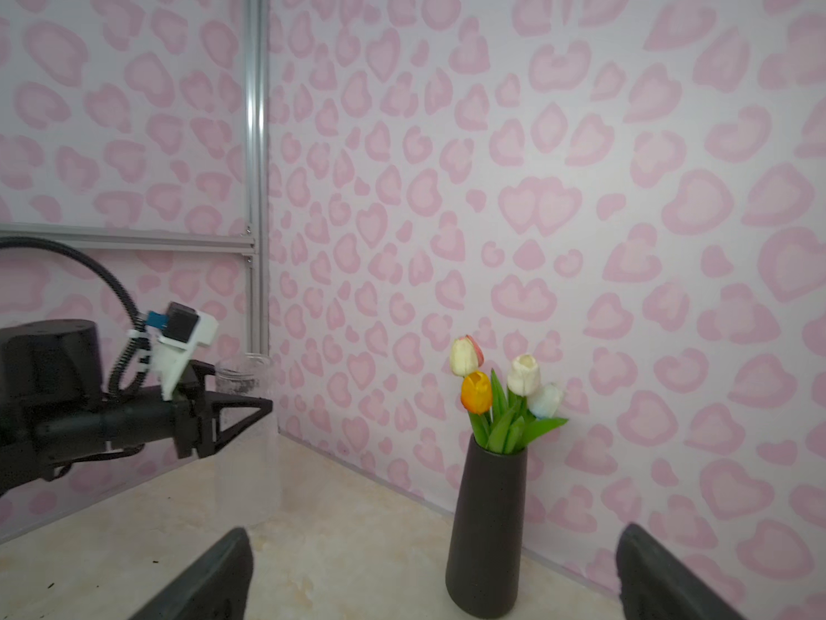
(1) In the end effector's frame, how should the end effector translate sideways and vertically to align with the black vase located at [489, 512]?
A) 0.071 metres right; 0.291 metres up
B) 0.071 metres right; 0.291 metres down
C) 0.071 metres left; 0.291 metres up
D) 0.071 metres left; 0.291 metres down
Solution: B
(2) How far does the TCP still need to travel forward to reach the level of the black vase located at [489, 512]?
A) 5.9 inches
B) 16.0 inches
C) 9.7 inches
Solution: C
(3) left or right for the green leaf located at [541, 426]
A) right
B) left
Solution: A
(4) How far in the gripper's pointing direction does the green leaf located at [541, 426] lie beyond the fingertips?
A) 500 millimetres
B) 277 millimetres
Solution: B
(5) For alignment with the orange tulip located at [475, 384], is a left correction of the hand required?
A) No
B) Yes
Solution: A
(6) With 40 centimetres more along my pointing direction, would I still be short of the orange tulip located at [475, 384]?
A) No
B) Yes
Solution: A
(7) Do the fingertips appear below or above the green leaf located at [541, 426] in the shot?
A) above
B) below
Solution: B
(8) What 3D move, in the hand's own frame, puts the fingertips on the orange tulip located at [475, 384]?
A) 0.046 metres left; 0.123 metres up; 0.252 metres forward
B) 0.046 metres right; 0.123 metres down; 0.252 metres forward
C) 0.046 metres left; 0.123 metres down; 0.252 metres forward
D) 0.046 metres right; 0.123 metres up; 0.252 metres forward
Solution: B
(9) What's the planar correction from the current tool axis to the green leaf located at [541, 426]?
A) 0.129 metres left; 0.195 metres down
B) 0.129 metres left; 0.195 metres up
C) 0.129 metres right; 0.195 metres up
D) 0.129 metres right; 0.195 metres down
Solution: D
